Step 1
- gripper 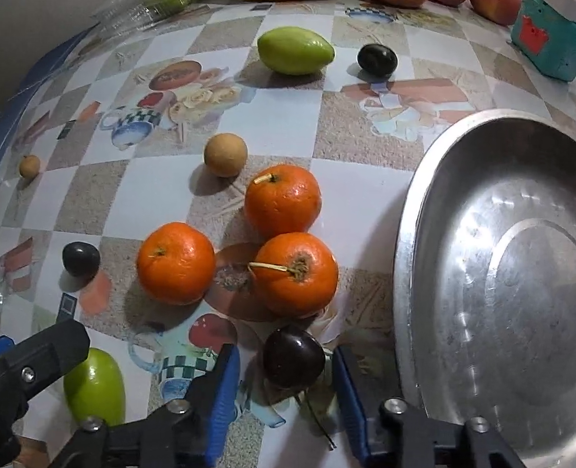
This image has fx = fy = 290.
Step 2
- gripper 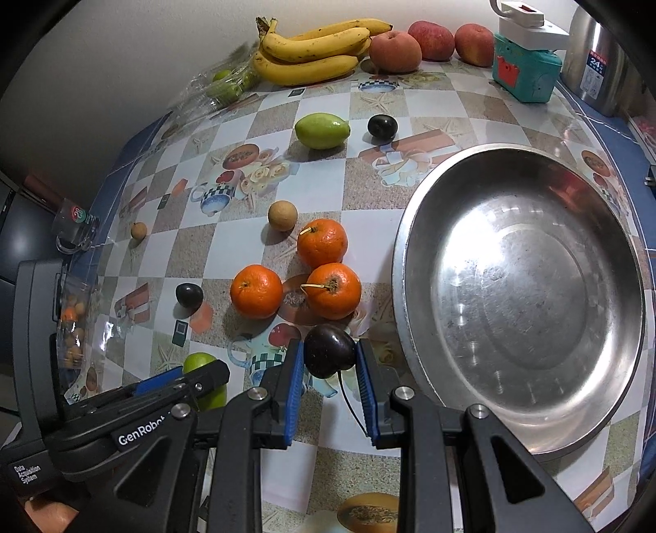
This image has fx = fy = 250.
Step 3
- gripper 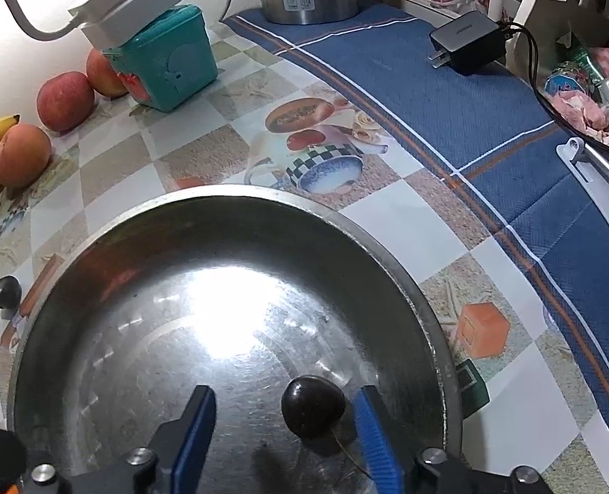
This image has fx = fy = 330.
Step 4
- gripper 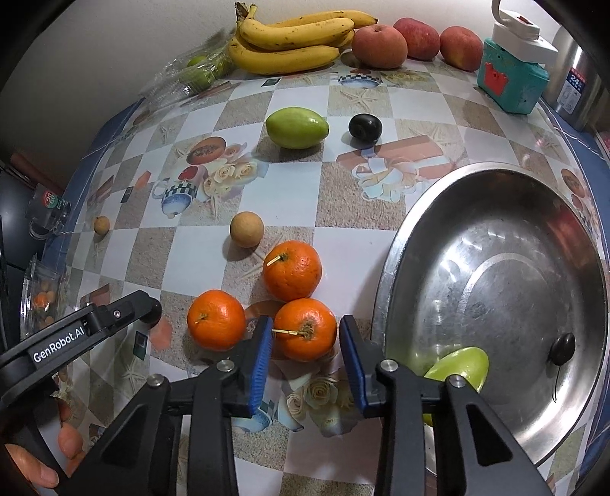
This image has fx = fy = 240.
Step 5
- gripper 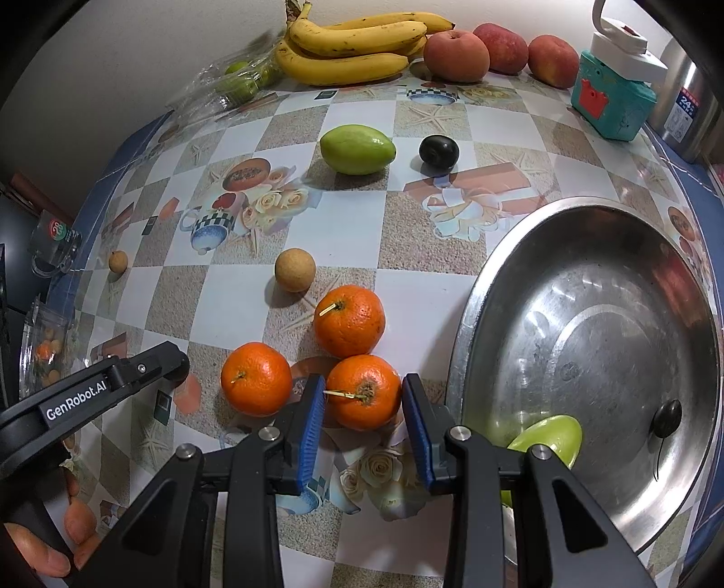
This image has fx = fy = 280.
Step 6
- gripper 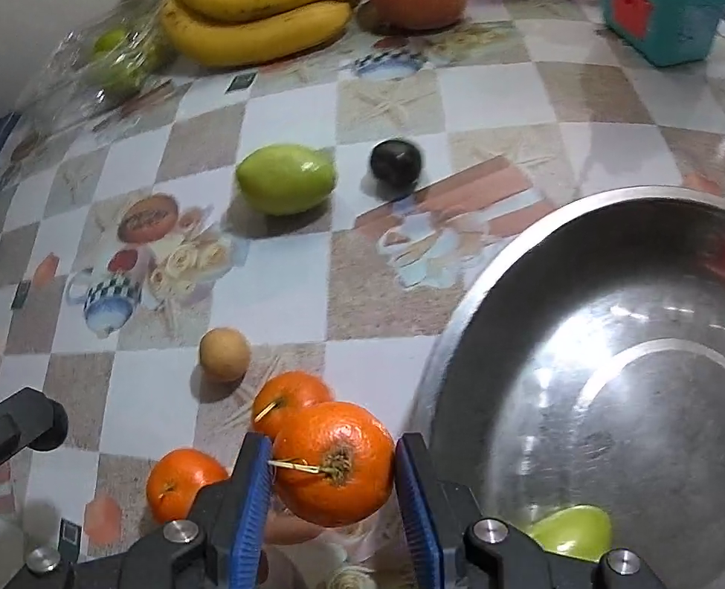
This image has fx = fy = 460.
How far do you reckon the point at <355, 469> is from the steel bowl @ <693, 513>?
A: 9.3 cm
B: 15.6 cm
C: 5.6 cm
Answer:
B
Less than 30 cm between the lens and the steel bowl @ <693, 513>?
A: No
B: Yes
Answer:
B
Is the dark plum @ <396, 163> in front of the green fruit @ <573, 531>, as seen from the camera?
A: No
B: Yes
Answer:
A
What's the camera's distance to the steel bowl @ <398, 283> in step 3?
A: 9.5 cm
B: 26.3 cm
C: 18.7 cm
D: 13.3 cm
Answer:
D
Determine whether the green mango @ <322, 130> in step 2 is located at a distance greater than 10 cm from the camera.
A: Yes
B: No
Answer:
A
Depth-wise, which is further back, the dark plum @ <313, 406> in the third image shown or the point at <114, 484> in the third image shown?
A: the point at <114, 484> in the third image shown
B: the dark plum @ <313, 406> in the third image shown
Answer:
B
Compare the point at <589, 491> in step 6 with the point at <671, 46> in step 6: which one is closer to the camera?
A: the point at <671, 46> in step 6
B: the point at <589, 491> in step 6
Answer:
B
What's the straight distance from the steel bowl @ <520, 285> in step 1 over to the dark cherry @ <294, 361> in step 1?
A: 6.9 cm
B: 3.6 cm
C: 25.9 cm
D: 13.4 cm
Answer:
D
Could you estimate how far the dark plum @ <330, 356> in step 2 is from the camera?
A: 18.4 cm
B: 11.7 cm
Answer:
B
